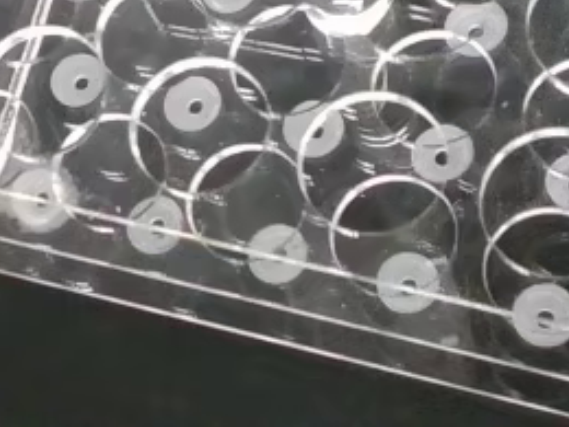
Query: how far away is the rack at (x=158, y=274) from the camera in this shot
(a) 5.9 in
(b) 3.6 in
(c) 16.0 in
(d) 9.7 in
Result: (d)
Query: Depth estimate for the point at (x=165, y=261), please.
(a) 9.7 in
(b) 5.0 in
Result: (a)
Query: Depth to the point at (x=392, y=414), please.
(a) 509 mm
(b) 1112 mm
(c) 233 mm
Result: (c)
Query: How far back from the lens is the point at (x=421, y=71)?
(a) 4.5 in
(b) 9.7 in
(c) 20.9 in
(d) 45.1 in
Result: (b)
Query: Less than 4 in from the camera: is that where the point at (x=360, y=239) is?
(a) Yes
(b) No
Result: (b)
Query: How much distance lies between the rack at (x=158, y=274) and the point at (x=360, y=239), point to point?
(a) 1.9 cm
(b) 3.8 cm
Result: (b)
